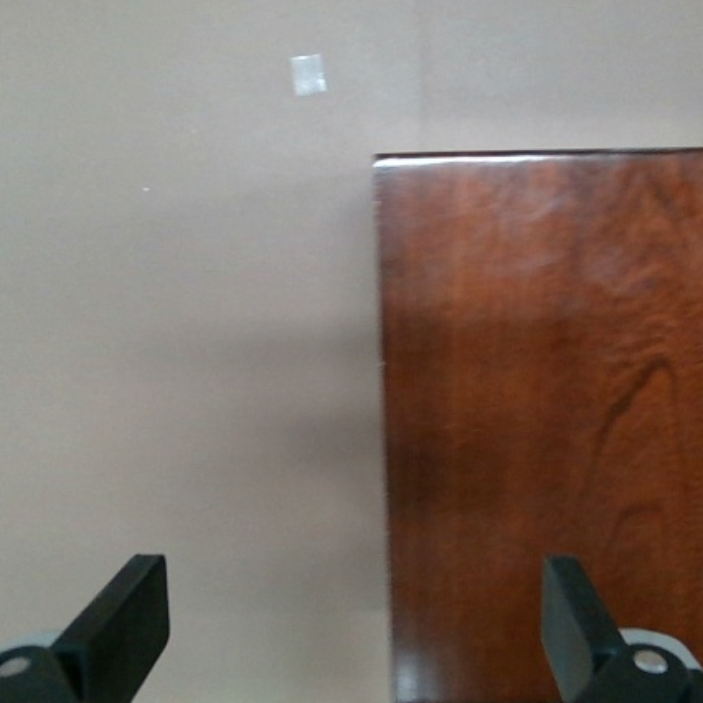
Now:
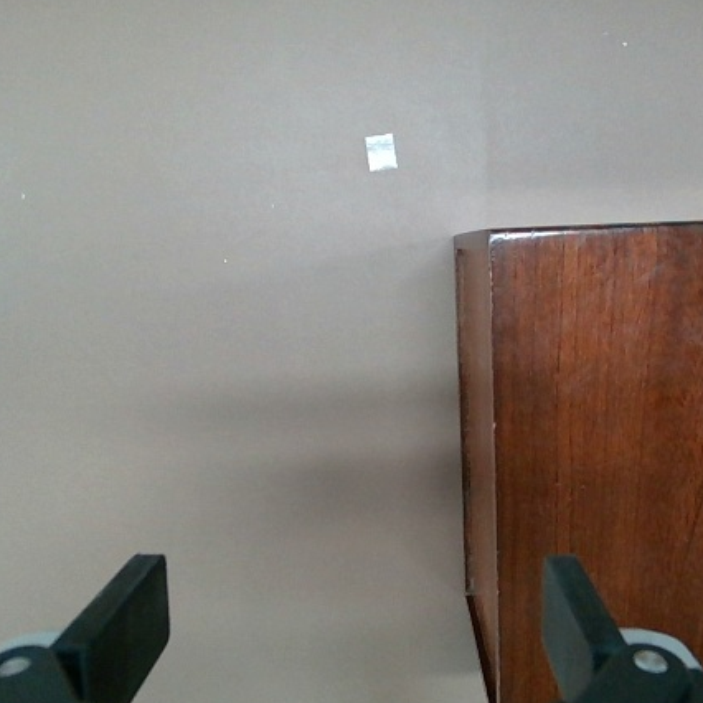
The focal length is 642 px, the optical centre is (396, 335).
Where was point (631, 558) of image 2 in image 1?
[524, 503]
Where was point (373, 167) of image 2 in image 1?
[300, 91]
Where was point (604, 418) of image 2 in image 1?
[498, 359]
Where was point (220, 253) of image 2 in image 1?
[140, 181]
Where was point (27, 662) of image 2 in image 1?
on the gripper
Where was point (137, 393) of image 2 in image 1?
[61, 326]
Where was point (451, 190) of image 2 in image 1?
[382, 117]
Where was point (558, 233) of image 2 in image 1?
[450, 160]
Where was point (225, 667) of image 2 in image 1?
hidden
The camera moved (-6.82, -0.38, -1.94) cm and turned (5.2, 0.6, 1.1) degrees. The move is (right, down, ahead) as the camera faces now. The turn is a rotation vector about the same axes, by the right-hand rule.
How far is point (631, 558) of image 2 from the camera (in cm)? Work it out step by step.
Match in image 1: (524, 503)
Lens distortion: small
Without the rotation = (524, 503) rotated by (-5.2, -0.6, -1.1) degrees = (524, 564)
Disparity in x = 524 - 631 = -107 px
Pixels from centre = 524 - 396 = 128 px
Depth = (focal length * move right - pixels from centre * move ahead) / disparity = (642 * (-6.82) - 128 * (-1.94)) / (-107) = (-4378.44 - (-248.32)) / (-107) = -4130.12 / (-107) = 38.6 cm
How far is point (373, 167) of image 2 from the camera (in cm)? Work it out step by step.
Match in image 1: (300, 91)
Lens distortion: small
Without the rotation = (300, 91) rotated by (-5.2, -0.6, -1.1) degrees = (292, 157)
Disparity in x = 292 - 373 = -81 px
Pixels from centre = 292 - 396 = -104 px
Depth = (focal length * move right - pixels from centre * move ahead) / disparity = (642 * (-6.82) - (-104) * (-1.94)) / (-81) = (-4378.44 - 201.76) / (-81) = -4580.2 / (-81) = 56.5 cm
